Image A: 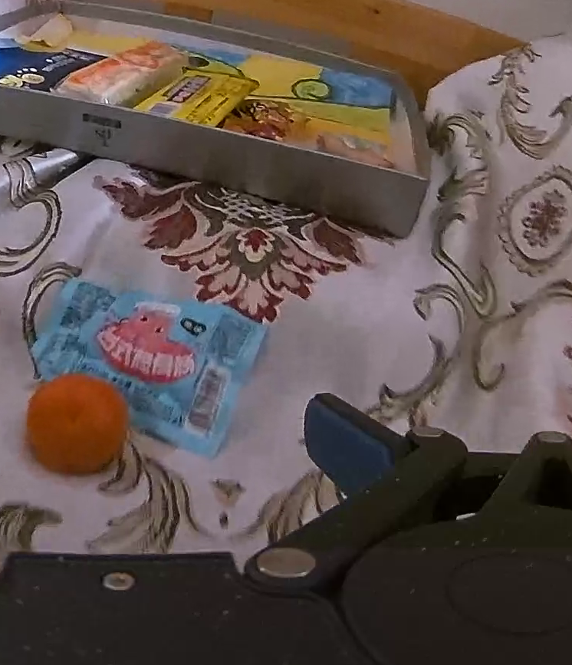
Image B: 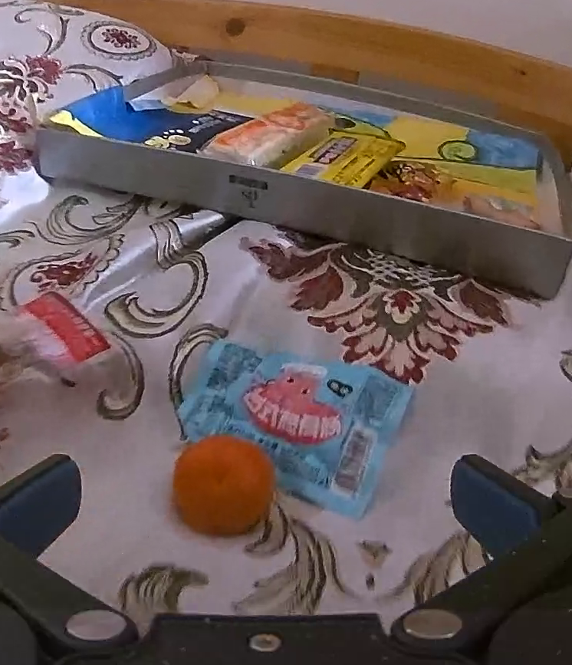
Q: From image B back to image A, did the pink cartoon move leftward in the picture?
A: yes
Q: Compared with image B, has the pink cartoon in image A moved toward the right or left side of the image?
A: left
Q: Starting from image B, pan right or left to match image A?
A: right
